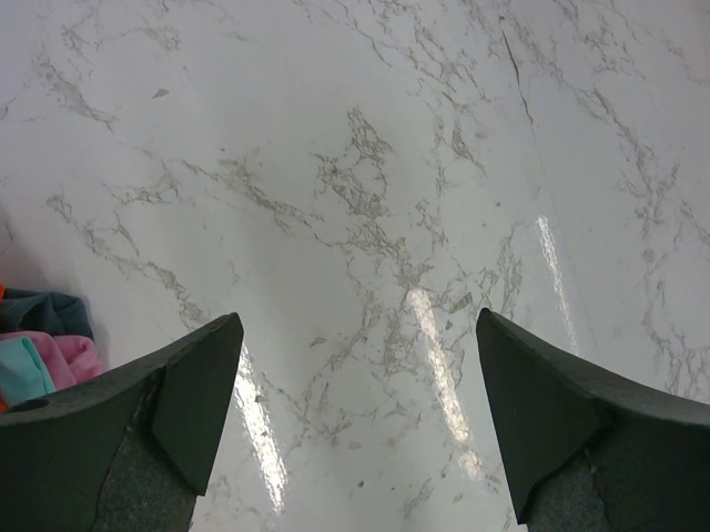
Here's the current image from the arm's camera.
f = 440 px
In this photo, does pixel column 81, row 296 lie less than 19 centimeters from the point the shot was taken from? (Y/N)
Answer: N
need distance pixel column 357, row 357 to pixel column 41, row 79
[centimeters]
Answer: 31.8
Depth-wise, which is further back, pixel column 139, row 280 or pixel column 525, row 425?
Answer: pixel column 139, row 280
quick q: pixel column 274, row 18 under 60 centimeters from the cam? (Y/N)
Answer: Y
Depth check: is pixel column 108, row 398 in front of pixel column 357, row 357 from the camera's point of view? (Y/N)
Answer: Y
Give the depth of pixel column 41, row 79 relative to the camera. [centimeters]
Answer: 31.7
